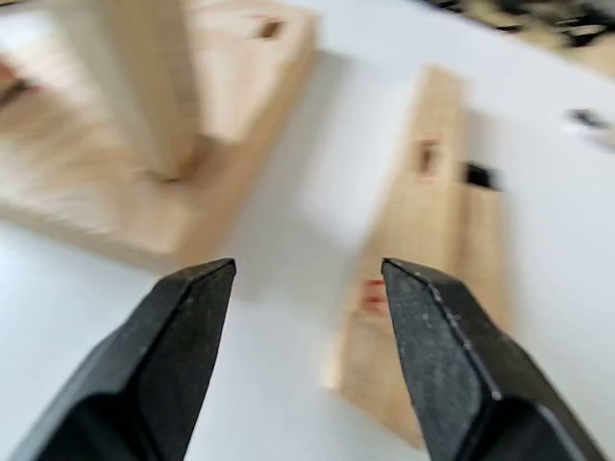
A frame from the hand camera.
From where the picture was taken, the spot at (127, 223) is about 12.2 centimetres away.
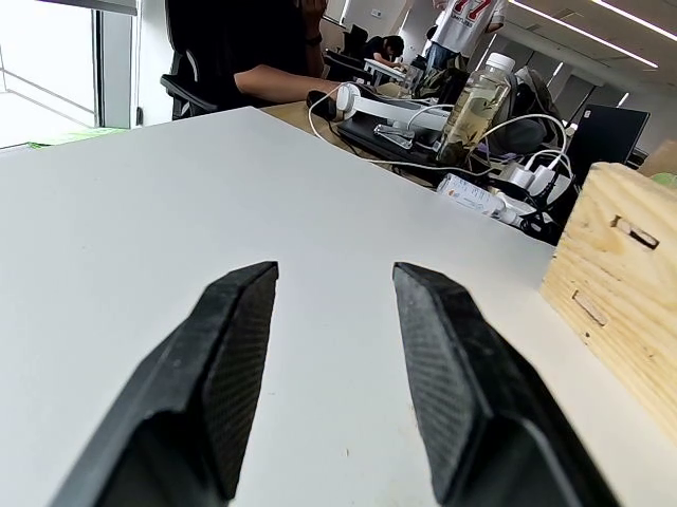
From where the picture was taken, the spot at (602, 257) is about 28.1 centimetres away.
